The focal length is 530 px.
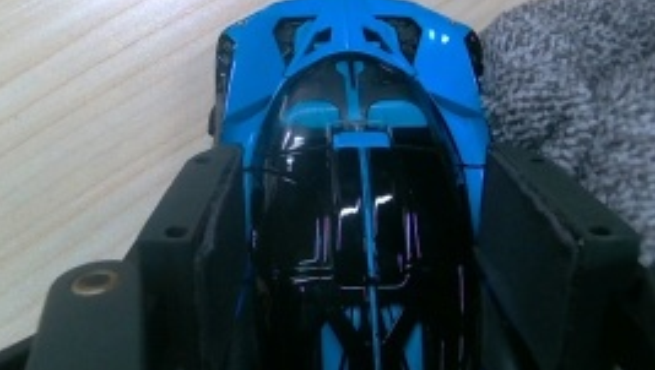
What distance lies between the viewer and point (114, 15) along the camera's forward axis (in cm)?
16.4

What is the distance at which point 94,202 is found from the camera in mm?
138

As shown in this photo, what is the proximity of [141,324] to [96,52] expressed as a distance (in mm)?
124

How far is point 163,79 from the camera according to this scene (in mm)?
155

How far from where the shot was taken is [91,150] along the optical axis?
14.4cm

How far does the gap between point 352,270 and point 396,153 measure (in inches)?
1.02

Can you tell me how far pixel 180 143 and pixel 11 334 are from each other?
0.201 feet

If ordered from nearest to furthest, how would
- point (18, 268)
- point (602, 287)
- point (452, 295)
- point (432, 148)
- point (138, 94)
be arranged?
point (602, 287) → point (452, 295) → point (432, 148) → point (18, 268) → point (138, 94)

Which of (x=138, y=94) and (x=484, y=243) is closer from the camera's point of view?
(x=484, y=243)

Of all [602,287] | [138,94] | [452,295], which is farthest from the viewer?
[138,94]

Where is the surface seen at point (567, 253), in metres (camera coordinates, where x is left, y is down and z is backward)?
(-0.030, 0.008, -0.067)

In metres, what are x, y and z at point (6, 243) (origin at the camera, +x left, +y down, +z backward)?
(0.081, 0.015, -0.132)

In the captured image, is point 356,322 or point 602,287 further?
point 356,322

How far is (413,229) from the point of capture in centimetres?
9.6

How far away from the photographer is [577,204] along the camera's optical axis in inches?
2.86

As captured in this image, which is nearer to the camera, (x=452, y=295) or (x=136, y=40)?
(x=452, y=295)

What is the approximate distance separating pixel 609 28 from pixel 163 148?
0.401 ft

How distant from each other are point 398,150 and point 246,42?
0.051 meters

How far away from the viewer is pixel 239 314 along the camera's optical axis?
8.8 cm

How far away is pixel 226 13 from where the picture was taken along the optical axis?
0.544 ft

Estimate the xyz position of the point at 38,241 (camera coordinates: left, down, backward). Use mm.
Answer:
(73, 14, -133)

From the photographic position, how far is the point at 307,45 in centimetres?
13.4

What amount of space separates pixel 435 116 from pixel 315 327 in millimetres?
58
